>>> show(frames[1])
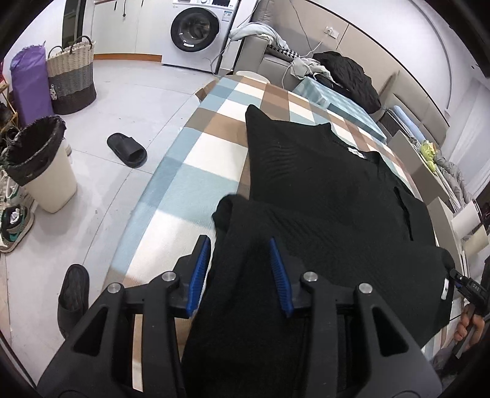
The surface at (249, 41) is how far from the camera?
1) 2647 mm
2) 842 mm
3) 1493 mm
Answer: 3
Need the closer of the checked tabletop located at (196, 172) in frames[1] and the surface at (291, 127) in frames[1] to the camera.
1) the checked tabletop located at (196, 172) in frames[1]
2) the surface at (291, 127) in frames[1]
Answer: 1
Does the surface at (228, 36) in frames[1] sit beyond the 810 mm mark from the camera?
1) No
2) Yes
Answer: 2
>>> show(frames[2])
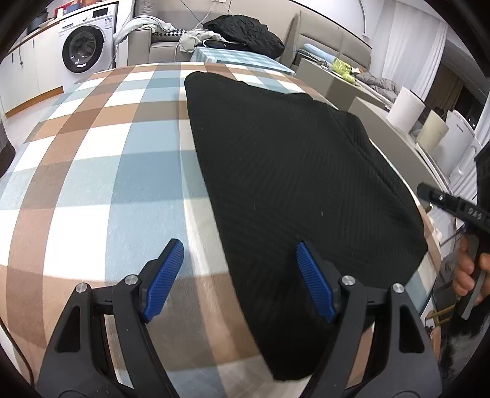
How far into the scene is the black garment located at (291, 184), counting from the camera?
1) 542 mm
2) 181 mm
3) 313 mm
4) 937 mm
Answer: 2
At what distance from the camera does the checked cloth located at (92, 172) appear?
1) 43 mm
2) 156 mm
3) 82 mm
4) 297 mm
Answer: 2
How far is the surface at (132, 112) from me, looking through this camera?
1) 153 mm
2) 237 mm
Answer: 2
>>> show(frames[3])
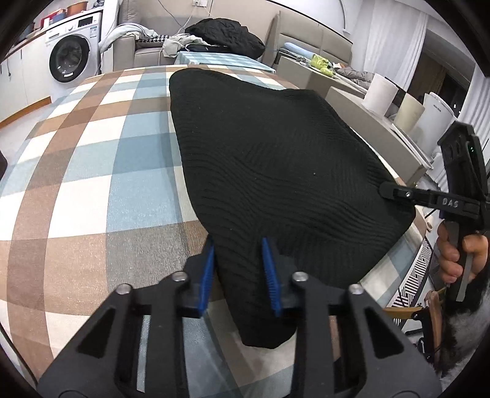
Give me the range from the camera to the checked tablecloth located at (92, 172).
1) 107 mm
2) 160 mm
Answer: 2
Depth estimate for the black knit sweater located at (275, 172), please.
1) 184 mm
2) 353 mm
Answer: 1
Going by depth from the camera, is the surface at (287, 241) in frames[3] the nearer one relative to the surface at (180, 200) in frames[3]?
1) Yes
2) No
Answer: 1
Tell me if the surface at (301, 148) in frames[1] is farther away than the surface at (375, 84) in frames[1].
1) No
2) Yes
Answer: 1
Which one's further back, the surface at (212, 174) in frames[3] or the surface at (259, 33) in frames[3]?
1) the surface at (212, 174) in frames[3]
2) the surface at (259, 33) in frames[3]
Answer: 2
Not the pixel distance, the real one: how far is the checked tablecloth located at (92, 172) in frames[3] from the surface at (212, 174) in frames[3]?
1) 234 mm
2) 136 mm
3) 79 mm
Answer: 2
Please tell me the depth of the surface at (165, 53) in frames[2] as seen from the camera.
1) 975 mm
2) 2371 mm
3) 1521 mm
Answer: 3
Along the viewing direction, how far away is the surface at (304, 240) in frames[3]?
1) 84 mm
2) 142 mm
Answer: 2
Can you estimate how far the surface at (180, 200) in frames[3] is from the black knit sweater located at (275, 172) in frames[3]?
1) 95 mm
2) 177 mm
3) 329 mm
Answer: 1
